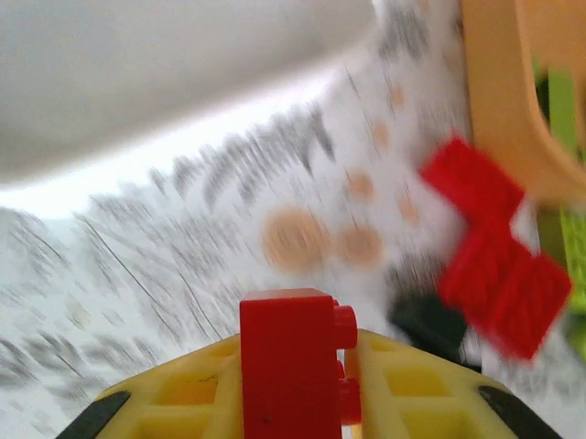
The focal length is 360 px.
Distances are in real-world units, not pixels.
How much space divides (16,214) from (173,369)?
175 millimetres

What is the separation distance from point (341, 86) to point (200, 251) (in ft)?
0.491

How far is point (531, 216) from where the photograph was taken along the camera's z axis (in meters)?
0.254

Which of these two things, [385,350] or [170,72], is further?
[170,72]

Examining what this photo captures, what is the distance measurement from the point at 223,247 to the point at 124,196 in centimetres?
6.3

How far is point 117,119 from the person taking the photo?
21.1cm

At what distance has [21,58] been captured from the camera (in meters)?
0.208

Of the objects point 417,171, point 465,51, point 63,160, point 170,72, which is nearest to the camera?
point 63,160

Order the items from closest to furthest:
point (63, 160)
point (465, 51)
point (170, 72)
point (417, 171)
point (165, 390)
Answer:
1. point (165, 390)
2. point (63, 160)
3. point (170, 72)
4. point (417, 171)
5. point (465, 51)

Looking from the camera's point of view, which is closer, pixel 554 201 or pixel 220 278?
pixel 220 278

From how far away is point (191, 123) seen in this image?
0.221 m

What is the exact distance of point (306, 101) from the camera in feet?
0.792

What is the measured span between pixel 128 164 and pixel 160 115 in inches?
1.42

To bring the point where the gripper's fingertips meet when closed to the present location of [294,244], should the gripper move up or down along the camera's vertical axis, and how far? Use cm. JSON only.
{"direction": "up", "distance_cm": 2.0}

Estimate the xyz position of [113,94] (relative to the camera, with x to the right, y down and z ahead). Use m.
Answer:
(-0.111, -0.076, 0.214)

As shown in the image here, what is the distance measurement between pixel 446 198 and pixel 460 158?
2.7 cm

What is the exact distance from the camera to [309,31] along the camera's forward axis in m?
0.254

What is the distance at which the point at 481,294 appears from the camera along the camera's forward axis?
0.208 m

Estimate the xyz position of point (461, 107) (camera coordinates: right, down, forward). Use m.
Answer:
(0.126, -0.085, 0.268)

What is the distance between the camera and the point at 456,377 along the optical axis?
0.066m

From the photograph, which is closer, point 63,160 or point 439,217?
point 63,160

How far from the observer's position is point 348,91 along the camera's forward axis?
0.825 feet

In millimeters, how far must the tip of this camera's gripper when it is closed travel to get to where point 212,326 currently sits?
114

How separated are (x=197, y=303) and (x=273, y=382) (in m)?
0.138

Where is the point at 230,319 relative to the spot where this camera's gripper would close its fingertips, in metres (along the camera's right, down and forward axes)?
(-0.038, 0.021, 0.104)

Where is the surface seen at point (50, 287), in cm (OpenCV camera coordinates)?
(-12.8, 3.5, 18.4)

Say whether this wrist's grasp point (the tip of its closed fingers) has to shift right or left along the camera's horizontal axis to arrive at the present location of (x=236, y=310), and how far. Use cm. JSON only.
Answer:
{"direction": "left", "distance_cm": 3.5}
